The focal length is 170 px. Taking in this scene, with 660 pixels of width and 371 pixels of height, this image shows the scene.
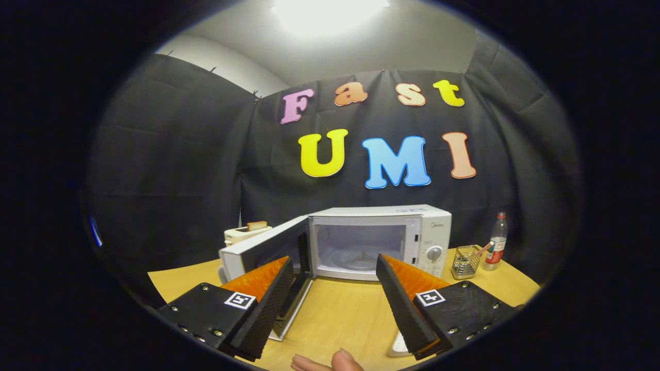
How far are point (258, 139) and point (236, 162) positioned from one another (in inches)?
9.48

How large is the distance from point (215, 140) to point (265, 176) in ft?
1.540

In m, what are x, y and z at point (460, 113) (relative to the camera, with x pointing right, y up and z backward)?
(0.772, 0.557, -0.718)

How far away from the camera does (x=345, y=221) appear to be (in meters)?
0.420

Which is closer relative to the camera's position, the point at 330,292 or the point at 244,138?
the point at 330,292

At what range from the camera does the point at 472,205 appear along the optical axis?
0.667m

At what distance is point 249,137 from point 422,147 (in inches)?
45.90

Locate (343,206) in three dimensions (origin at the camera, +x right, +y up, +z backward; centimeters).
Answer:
(4.0, -8.6, -87.3)

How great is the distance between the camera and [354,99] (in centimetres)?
92.9

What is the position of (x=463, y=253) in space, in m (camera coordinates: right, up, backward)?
(0.410, -0.226, -0.392)

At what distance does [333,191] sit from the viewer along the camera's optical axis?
2.937 feet

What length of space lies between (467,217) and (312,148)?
98.2cm

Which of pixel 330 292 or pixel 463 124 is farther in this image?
pixel 463 124

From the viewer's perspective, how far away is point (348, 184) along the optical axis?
34.53 inches

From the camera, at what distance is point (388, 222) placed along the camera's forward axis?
1.260 feet

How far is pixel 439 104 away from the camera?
0.764 m

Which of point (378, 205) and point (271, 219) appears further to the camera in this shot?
point (271, 219)

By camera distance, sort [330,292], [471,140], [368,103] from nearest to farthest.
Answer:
[330,292]
[471,140]
[368,103]

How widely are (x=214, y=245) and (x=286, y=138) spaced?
2.977ft

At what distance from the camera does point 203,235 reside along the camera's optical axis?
738mm

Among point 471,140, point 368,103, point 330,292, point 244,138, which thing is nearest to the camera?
point 330,292

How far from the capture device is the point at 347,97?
3.101ft

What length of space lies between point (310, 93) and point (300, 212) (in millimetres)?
973
